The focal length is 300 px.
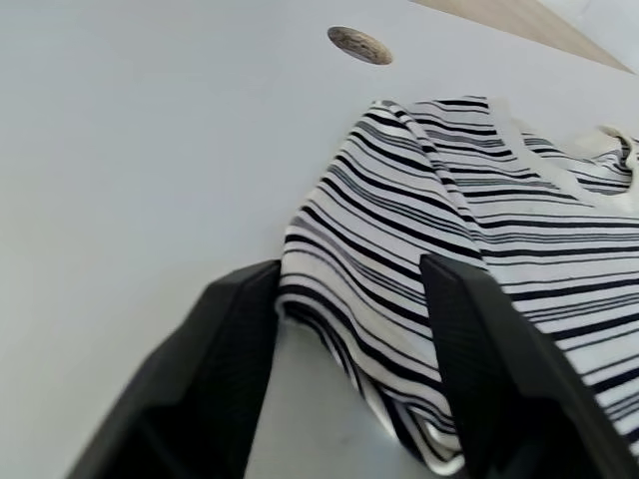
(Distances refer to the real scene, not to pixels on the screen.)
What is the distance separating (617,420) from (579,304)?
0.05m

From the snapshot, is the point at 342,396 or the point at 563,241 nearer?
the point at 342,396

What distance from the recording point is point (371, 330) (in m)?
0.10

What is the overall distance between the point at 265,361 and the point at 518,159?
0.20 metres

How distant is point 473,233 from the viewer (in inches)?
5.79

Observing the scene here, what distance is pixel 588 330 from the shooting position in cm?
13.5

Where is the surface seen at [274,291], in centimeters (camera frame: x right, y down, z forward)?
(-1.6, 1.0, 8.4)

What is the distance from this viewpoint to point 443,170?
165 millimetres

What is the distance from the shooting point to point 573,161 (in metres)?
0.22

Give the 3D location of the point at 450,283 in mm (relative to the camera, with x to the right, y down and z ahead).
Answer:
(29, 7, 74)

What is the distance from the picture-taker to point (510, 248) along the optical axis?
15.0 centimetres

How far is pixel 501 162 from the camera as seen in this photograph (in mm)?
186

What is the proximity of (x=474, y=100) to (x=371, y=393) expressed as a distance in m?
0.22

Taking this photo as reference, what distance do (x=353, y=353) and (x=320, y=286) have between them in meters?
0.02

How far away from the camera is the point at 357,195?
0.14 m

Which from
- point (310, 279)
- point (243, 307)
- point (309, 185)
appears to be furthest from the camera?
point (309, 185)

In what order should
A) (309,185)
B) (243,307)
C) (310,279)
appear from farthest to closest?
(309,185) > (310,279) > (243,307)

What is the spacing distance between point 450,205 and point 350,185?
0.05m

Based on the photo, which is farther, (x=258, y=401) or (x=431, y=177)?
(x=431, y=177)

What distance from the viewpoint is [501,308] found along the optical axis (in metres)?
0.06

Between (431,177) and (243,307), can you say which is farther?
(431,177)

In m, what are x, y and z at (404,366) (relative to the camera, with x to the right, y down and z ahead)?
(0.023, 0.034, 0.093)

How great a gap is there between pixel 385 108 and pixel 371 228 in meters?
0.10
